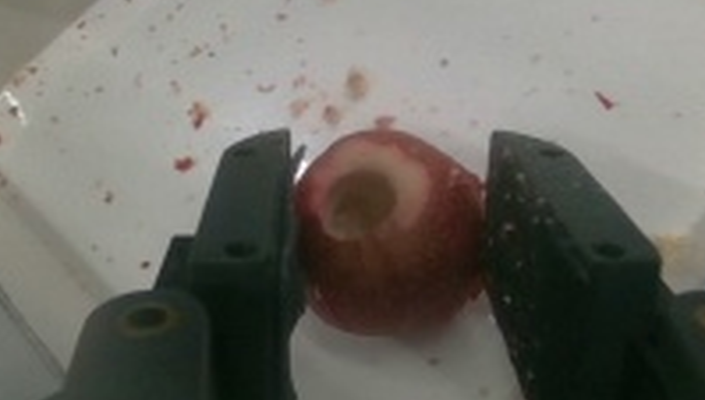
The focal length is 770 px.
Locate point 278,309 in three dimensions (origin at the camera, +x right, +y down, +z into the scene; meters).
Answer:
(-0.007, 0.010, 0.074)

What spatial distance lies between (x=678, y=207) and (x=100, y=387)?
0.295 ft

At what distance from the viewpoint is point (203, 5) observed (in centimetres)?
16.5

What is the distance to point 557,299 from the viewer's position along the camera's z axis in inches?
2.99

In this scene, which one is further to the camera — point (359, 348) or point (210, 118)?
point (210, 118)

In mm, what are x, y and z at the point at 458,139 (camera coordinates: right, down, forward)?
(18, -10, 131)

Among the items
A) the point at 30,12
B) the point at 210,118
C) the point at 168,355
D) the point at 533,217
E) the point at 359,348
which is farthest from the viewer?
the point at 30,12

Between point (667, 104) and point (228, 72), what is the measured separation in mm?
81

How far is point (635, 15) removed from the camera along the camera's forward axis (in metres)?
0.134

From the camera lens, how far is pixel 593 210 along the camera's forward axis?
0.255 ft

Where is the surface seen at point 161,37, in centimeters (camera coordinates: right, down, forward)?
(-4.2, -3.5, 16.4)

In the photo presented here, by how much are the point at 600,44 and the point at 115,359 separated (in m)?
0.103

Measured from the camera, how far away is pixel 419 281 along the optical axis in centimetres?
9.4

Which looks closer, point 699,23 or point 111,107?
point 699,23

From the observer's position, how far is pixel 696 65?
127mm

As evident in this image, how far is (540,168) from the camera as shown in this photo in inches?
3.43

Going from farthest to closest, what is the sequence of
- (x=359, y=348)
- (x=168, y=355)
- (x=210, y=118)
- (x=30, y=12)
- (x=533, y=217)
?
(x=30, y=12) > (x=210, y=118) > (x=359, y=348) > (x=533, y=217) > (x=168, y=355)

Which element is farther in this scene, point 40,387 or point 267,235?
point 40,387

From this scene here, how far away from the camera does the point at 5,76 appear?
169mm

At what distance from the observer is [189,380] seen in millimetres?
59

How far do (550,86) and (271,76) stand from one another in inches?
2.09
